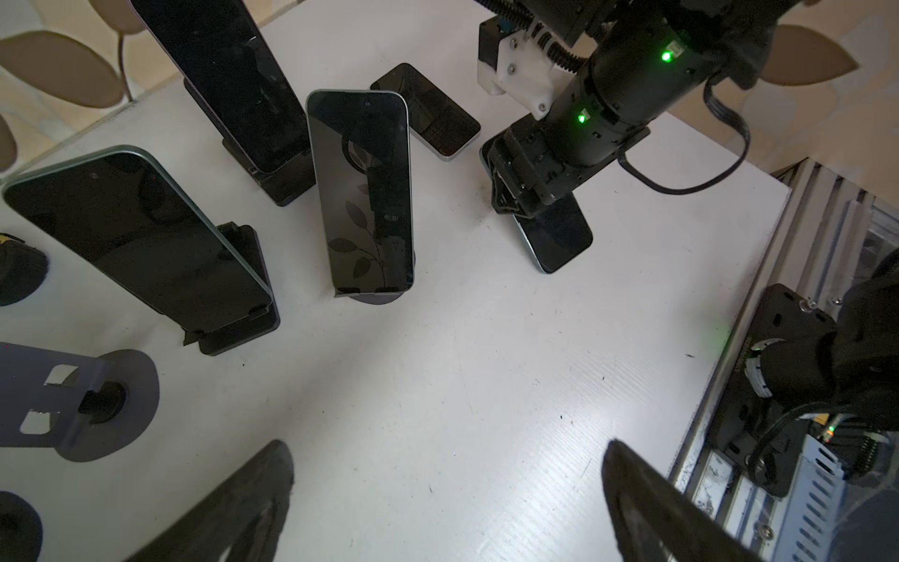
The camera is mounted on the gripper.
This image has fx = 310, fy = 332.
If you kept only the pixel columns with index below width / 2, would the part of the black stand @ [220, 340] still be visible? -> yes
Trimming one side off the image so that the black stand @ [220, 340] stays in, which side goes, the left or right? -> right
